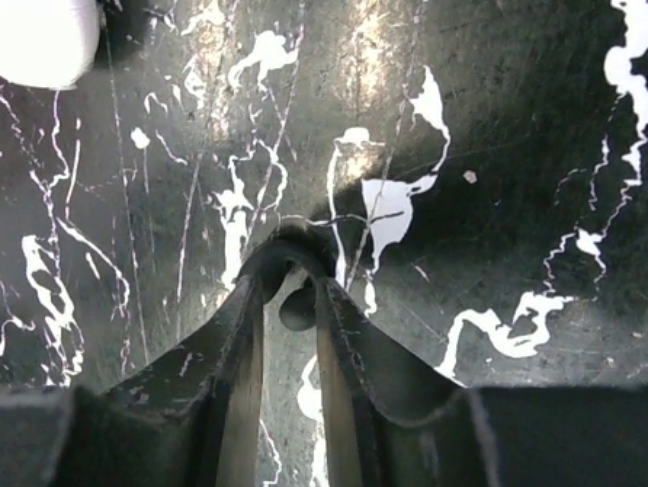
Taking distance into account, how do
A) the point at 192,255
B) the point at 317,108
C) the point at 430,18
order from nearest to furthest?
the point at 430,18 < the point at 317,108 < the point at 192,255

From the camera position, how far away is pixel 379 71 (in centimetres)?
12.7

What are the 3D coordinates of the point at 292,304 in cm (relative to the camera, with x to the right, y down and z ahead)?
(-0.9, 1.7, 16.0)

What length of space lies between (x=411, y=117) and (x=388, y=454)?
3.74 inches

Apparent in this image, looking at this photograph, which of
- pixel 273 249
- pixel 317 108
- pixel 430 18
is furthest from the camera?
pixel 273 249

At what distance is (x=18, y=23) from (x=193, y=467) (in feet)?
0.46

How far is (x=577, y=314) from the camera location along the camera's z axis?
13.3cm

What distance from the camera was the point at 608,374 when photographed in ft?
0.45

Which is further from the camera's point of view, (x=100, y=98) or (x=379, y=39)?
(x=100, y=98)

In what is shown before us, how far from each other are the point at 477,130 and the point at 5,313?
0.769 feet

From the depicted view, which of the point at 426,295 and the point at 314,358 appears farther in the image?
the point at 314,358

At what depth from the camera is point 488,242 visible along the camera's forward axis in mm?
135

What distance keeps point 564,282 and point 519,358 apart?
0.082 feet

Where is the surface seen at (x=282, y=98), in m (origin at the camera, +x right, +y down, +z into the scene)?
(-0.010, -0.037, 0.141)

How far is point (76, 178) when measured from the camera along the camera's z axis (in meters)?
0.19

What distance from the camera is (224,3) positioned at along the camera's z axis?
0.447 ft

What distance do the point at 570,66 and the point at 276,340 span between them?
11.6 centimetres

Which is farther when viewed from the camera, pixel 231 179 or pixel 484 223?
pixel 231 179

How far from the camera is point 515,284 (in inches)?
5.38

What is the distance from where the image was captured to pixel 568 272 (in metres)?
0.13

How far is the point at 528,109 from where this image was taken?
117 millimetres

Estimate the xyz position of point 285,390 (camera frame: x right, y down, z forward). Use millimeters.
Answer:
(-13, 49, 192)

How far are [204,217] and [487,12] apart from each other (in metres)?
0.10
